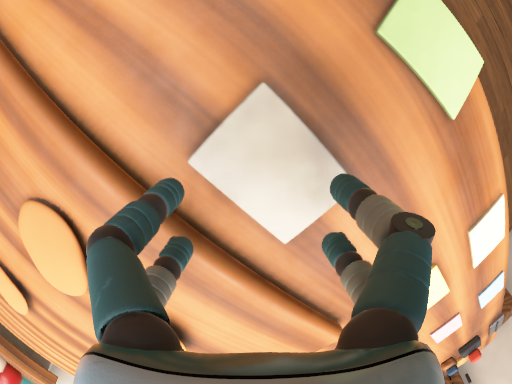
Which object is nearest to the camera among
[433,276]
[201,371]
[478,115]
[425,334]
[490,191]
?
[201,371]

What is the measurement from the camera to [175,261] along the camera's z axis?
0.115 m

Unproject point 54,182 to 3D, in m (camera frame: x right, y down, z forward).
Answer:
(-0.149, -0.007, 0.128)

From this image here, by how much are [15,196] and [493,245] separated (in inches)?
21.77

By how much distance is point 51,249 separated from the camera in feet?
0.446

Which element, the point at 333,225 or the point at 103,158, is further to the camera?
the point at 333,225

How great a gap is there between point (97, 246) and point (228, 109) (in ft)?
0.351

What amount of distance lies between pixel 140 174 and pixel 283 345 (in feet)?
0.723

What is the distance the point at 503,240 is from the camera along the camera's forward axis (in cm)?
20.5

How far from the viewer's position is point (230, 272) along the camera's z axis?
0.167m

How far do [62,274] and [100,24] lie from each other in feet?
0.649

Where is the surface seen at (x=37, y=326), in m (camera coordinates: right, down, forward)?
(-0.406, 0.250, 0.246)

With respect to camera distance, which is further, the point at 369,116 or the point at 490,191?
the point at 490,191

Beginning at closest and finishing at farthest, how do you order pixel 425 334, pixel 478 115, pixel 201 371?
pixel 201 371
pixel 478 115
pixel 425 334

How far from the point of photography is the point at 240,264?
0.178 meters

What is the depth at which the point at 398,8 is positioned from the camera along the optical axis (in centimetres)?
9.9

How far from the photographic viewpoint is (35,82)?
0.109 m

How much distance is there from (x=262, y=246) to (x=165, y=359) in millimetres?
153

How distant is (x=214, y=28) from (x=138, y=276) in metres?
0.134

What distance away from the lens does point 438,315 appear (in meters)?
0.267

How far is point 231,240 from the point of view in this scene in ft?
0.588

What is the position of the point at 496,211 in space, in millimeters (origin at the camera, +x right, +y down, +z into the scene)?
(285, 23, 172)

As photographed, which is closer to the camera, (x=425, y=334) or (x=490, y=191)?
(x=490, y=191)
